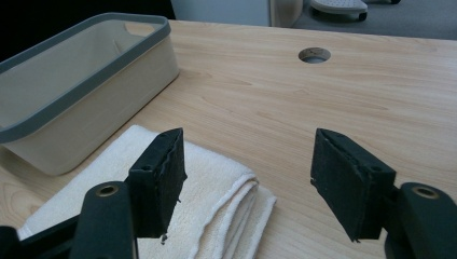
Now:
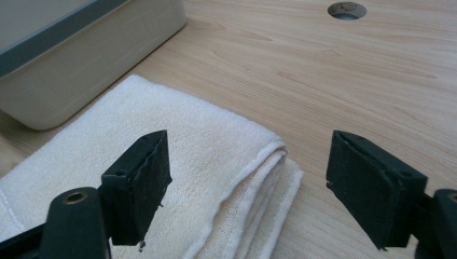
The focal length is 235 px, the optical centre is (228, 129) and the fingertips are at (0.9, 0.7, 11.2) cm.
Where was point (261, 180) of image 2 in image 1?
[235, 206]
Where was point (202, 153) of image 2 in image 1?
[190, 187]
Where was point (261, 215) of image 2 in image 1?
[239, 235]
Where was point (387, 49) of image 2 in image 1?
[348, 86]
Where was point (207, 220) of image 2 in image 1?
[194, 241]
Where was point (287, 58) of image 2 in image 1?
[264, 100]
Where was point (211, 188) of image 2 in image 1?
[198, 215]
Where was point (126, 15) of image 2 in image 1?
[128, 75]
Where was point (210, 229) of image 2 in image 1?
[197, 248]
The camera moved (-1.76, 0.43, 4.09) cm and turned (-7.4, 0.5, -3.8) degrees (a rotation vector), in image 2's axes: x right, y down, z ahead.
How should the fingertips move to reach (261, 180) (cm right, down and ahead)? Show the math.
Same point in image 1: (235, 206)
Lens distortion: small
With the camera's turn undone = (235, 206) rotated by (7.4, -0.5, 3.8) degrees = (229, 174)
Disparity in x = 229 - 261 = -32 px
Pixels from centre = 229 - 228 = 1 px
Depth = (focal length * move right - pixels from centre * move ahead) / disparity = (235 * (-1.76) - 1 * 4.09) / (-32) = (-413.6 - 4.09) / (-32) = -417.69 / (-32) = 13.1 cm
Right of the camera = (x - centre x) * depth / focal length = (261 - 228) * 13.1 / 235 = 1.8 cm
Down from the camera = (y - centre y) * depth / focal length = (180 - 129) * 13.1 / 235 = 2.8 cm
From the fingertips = (right, down, depth) - fingertips = (1.8, 2.8, 13.1) - (0.9, 0.7, 11.2) = (0.9, 2.1, 1.9) cm
Between the fingers? no
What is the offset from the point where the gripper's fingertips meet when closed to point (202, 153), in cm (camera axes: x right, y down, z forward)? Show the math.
Same point in image 1: (190, 187)
Lens distortion: small
With the camera's turn undone = (190, 187) rotated by (7.4, -0.5, 3.8) degrees = (186, 153)
Disparity in x = 186 - 202 = -16 px
Pixels from centre = 186 - 228 = -42 px
Depth = (focal length * move right - pixels from centre * move ahead) / disparity = (235 * (-1.76) - (-42) * 4.09) / (-16) = (-413.6 - (-171.78)) / (-16) = -241.82 / (-16) = 15.1 cm
Right of the camera = (x - centre x) * depth / focal length = (202 - 228) * 15.1 / 235 = -1.7 cm
Down from the camera = (y - centre y) * depth / focal length = (153 - 129) * 15.1 / 235 = 1.5 cm
From the fingertips = (right, down, depth) - fingertips = (-1.7, 1.5, 15.1) - (0.9, 0.7, 11.2) = (-2.6, 0.8, 3.9) cm
Between the fingers? no
